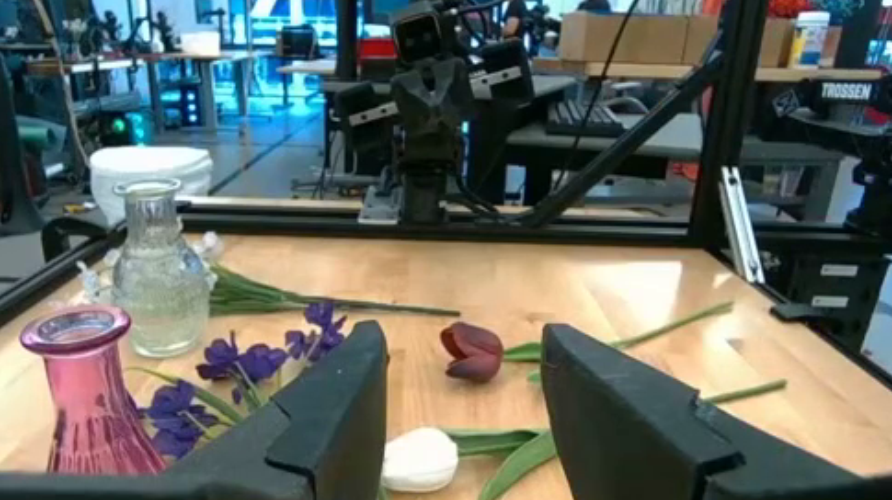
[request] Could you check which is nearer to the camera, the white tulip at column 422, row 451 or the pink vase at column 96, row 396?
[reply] The pink vase
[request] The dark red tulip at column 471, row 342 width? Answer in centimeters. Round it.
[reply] 4 centimeters
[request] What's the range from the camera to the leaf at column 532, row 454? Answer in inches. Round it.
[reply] 14 inches
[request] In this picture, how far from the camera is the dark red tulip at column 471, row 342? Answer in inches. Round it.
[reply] 17 inches
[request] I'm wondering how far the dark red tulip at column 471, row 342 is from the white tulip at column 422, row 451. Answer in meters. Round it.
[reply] 0.13 meters
